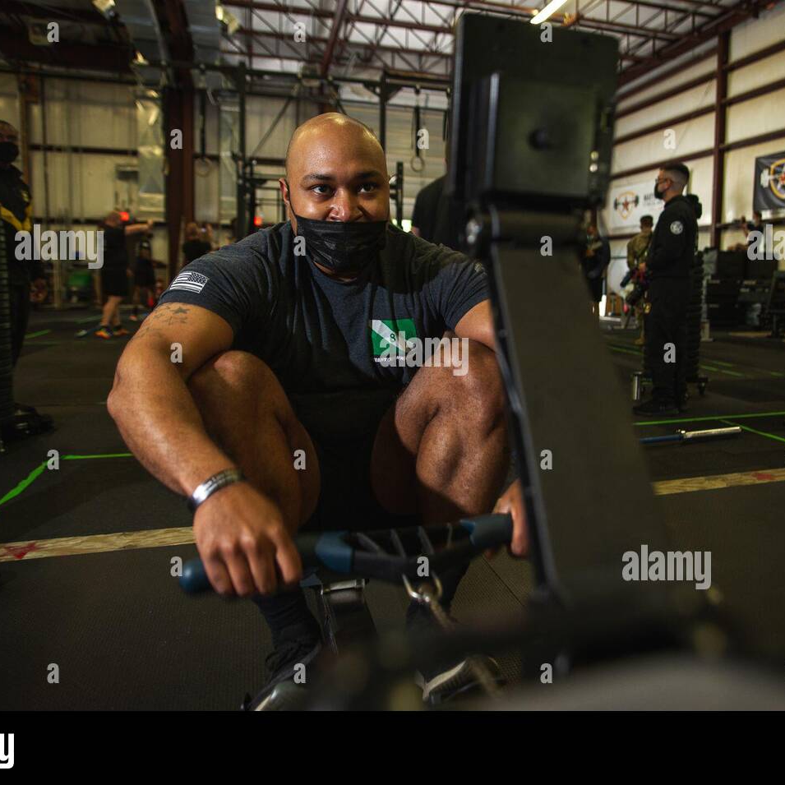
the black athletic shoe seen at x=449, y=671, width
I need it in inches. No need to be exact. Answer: about 4 inches
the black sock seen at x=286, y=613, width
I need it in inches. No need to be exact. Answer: about 4 inches
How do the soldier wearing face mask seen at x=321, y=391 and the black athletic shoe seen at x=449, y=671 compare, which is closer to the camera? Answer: the black athletic shoe
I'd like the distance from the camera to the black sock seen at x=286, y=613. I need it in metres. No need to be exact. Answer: about 1.28 metres
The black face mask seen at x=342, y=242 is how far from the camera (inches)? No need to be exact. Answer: about 56 inches
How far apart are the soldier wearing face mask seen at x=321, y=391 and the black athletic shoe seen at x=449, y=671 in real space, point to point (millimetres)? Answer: about 579 millimetres
